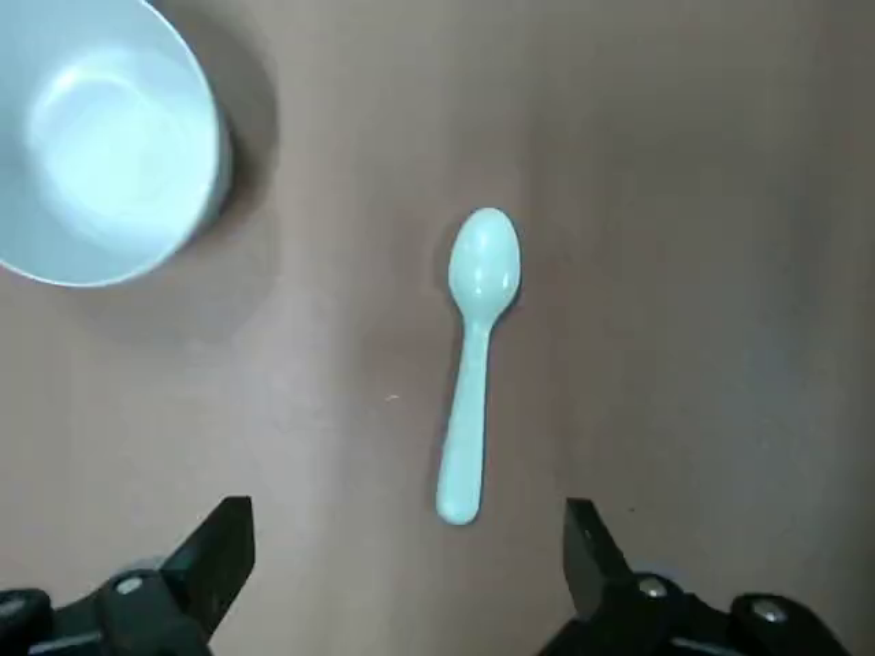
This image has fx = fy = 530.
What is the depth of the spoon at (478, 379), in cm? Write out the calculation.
Physical size ≈ 16.4 cm
Edge pixels: (471, 521), (488, 208)
Apparent size = √((488 − 471)² + (521 − 208)²) = 313 px
Distance from the camera = focal length × physical size / apparent size = 530 × 16.4 / 313 = 27.8 cm
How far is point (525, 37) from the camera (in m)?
0.252
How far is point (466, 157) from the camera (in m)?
0.261
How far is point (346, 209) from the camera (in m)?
0.266
